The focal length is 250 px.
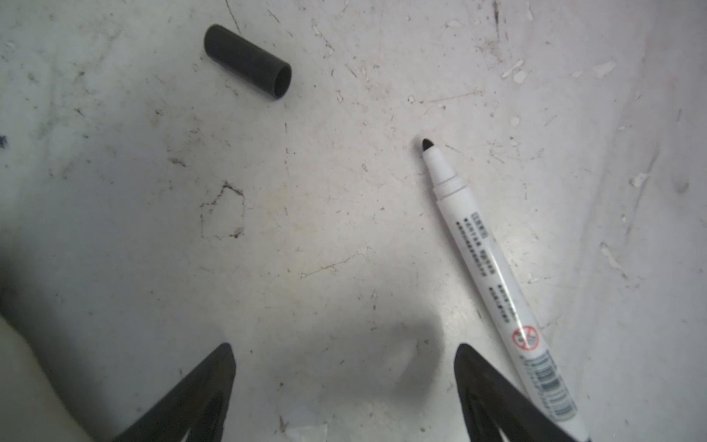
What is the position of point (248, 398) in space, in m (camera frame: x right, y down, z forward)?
(-0.043, 0.074, 0.108)

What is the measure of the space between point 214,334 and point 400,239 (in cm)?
9.0

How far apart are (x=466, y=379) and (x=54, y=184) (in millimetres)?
188

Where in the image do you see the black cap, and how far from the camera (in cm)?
(249,63), 10.0 cm

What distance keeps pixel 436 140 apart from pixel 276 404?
12.7cm

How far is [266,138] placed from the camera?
4.33 inches

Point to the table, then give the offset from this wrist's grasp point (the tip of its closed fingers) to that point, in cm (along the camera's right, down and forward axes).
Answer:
(324, 236), offset (-0.9, -4.3, 1.4)

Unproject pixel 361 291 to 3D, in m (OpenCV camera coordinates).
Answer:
(0.006, 0.030, 0.108)

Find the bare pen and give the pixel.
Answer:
(494, 267)

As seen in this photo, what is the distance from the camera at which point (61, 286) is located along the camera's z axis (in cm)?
11.1

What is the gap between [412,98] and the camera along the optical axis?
0.11 m

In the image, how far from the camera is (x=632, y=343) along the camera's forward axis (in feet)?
0.34

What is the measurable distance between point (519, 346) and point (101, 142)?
19.9 cm

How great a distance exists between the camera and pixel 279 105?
110mm

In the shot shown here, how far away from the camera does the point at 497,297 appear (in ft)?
0.33

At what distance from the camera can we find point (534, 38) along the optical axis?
0.353ft

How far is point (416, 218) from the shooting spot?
107mm
